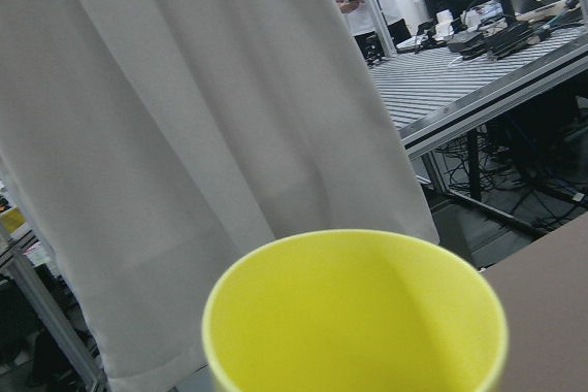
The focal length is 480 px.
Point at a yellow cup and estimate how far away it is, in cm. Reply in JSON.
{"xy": [331, 323], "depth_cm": 15.6}
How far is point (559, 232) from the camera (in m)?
0.426
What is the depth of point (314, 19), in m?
0.783
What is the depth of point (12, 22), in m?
0.794
